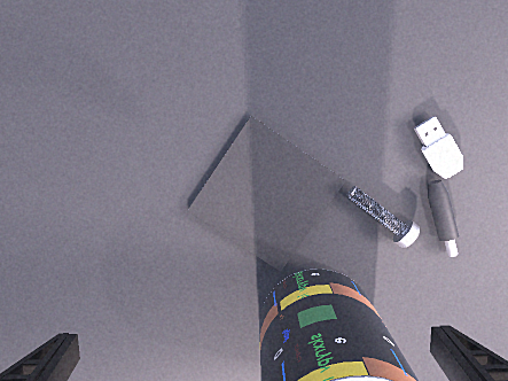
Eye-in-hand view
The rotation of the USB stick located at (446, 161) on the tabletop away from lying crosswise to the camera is 58°.
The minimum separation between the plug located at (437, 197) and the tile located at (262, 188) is 0.045 meters.
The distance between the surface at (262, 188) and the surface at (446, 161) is 0.099 meters.
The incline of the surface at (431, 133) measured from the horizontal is 0°.
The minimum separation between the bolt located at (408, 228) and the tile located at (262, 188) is 0.005 meters.
